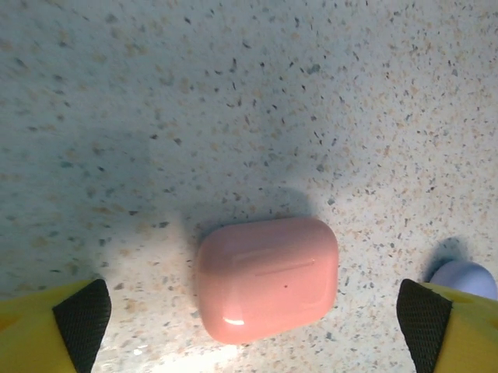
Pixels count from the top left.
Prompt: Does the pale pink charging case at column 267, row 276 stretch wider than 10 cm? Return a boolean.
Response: false

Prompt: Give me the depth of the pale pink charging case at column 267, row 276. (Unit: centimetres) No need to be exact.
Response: 11 cm

